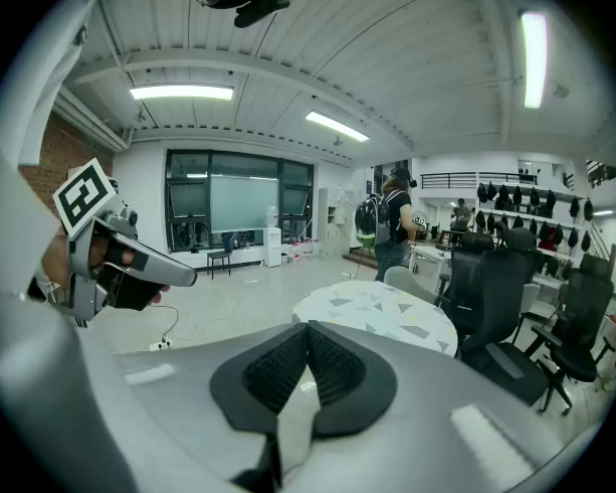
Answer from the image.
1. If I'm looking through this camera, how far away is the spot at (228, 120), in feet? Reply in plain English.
6.9 ft, roughly.
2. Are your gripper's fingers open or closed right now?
Closed, or nearly so
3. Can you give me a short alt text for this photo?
A fisheye view from a gripper in a bright workshop-like room with a patterned table, black office chairs and people in the background.
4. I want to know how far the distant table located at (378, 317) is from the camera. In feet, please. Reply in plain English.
It's roughly 1.9 ft from the lens.
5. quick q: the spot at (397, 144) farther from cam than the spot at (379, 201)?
Yes.
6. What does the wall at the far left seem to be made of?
It seems to be made of reddish-brown brick.
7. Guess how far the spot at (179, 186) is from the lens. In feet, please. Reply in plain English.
Estimated at 8.2 ft.
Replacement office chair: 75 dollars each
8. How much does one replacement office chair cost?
75 dollars
